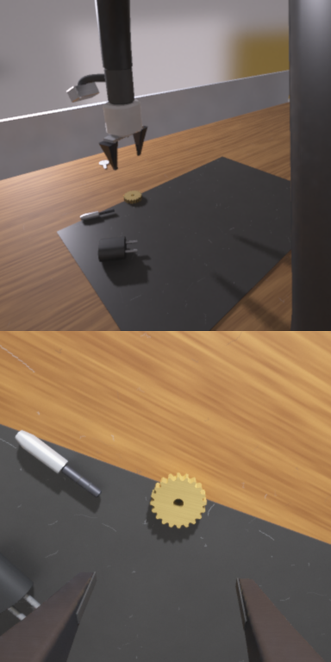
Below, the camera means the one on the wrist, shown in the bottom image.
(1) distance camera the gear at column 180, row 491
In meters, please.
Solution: approximately 0.209 meters
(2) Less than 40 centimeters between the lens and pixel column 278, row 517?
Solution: yes
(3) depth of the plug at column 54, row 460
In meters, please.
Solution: approximately 0.205 meters
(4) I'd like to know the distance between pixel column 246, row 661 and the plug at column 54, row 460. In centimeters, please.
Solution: approximately 24.1 centimeters
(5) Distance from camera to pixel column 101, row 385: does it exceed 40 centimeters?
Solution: no
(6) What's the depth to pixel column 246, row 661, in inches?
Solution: approximately 11.1 inches
